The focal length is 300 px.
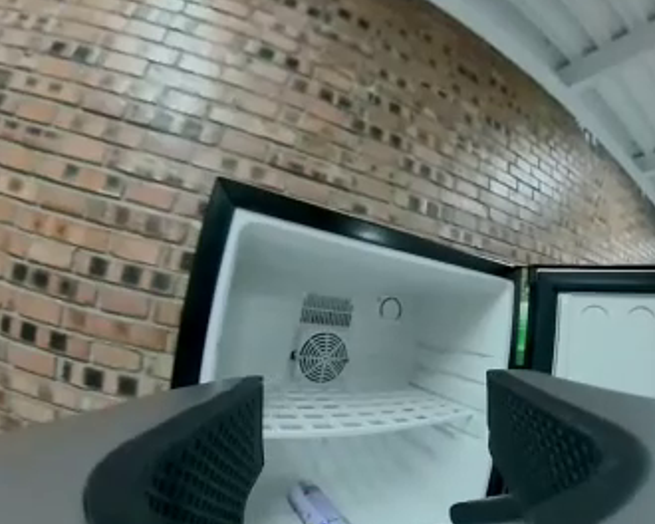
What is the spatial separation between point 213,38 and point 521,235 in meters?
1.34

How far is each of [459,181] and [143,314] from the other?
1.04m

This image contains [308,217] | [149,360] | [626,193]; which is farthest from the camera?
[626,193]

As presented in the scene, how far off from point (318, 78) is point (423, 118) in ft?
1.32

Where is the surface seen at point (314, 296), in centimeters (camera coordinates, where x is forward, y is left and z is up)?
(49.3, 2.1, -5.7)

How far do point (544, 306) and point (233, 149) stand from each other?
736 millimetres

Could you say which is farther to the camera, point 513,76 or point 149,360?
point 513,76

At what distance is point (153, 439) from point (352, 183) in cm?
82.5

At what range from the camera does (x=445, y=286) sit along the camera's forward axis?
1.406 ft

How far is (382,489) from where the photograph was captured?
500 mm

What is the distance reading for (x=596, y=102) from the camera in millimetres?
1611

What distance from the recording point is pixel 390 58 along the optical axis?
0.91m

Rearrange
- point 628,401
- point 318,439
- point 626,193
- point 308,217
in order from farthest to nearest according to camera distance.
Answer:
point 626,193
point 318,439
point 308,217
point 628,401

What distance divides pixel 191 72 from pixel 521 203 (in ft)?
4.35

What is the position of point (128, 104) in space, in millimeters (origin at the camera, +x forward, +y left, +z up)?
(629, 506, 370)

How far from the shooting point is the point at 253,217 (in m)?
0.25

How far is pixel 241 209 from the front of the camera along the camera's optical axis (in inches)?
9.79

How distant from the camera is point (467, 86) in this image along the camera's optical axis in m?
1.06

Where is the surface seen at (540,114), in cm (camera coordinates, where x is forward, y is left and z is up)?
(128.8, -118.0, 82.0)

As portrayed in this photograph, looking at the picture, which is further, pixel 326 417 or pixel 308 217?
pixel 326 417

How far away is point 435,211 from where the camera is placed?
3.085 ft

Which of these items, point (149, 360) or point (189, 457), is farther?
point (149, 360)

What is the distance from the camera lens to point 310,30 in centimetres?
80.8
